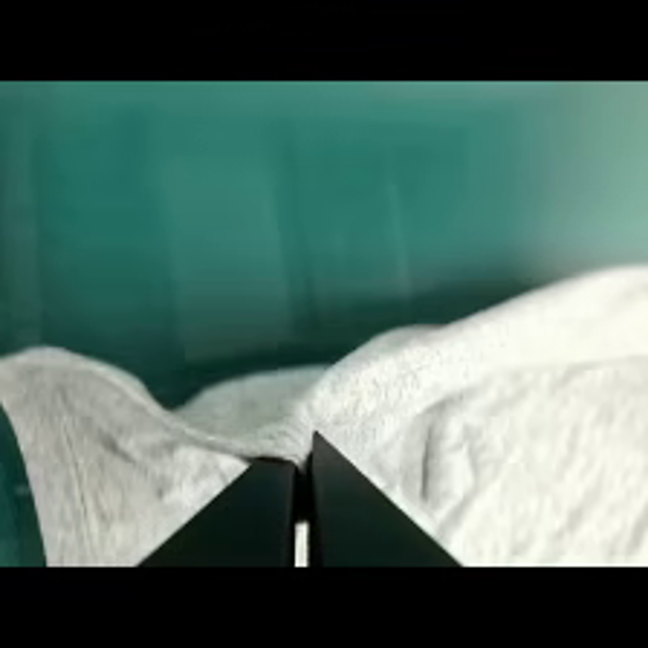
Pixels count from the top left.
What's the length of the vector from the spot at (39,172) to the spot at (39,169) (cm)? 0.1 centimeters
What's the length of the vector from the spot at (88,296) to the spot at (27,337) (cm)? 2.4 centimeters
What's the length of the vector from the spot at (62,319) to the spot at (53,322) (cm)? 0.3 centimeters
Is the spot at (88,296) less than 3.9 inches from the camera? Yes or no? no
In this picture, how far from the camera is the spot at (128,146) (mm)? 251 millimeters
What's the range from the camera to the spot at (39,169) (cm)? 23.5 centimeters
